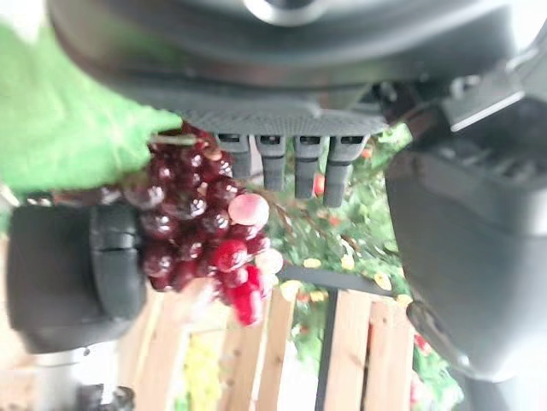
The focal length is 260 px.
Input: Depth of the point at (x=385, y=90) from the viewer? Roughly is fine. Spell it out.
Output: Six centimetres
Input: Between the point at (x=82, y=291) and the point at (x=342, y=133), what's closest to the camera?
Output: The point at (x=342, y=133)
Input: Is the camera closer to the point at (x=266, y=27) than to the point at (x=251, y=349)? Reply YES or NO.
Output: YES
